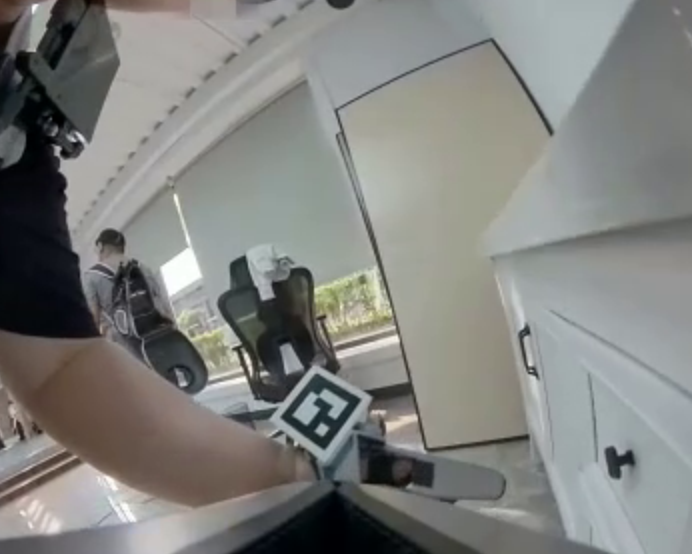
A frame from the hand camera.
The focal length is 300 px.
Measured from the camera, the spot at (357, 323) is 2.4 m away.
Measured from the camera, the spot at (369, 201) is 1.5 m away.
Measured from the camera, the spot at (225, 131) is 2.6 m away.
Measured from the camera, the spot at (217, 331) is 2.8 m away.
